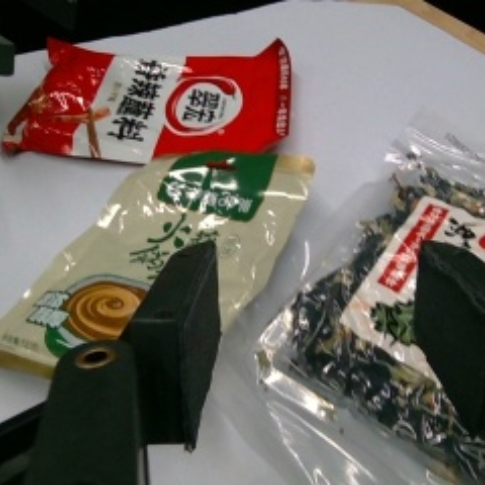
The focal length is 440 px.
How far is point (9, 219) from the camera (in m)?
0.285
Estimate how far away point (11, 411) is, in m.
0.206
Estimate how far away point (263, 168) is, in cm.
27.5
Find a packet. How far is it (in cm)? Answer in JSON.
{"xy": [118, 108], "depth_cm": 34.9}
